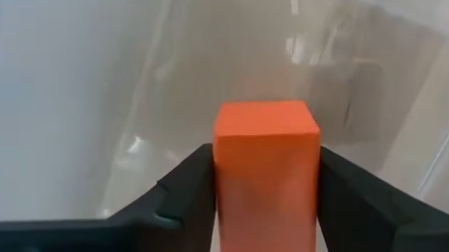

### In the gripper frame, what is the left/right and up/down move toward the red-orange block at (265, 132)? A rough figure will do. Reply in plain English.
Move the gripper 0.00 metres left and 0.02 metres up.

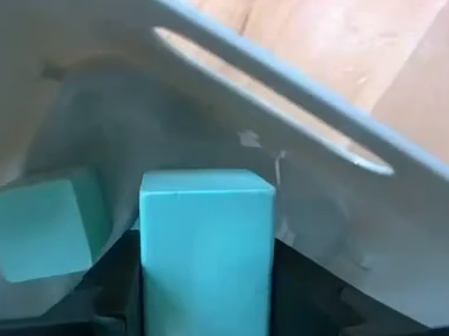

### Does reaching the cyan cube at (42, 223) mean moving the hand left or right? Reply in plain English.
Left, that's it.

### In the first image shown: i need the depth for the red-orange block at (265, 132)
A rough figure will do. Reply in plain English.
Maybe 0.09 metres.

